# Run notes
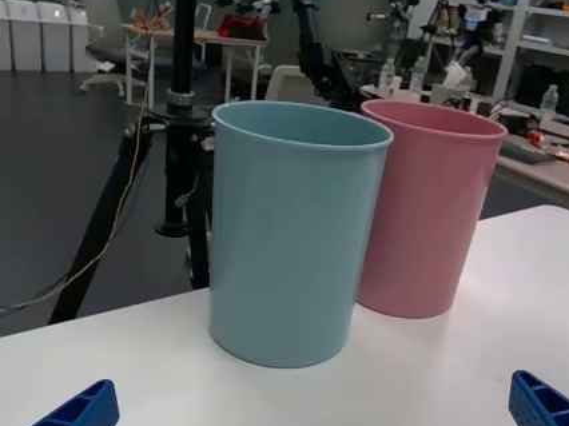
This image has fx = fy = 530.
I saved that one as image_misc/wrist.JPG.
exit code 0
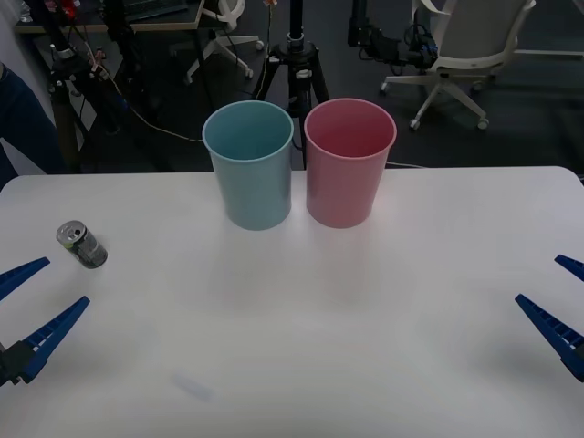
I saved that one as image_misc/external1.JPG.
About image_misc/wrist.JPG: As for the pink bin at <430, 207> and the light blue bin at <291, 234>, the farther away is the pink bin.
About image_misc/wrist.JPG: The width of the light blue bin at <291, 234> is 5.6 inches.
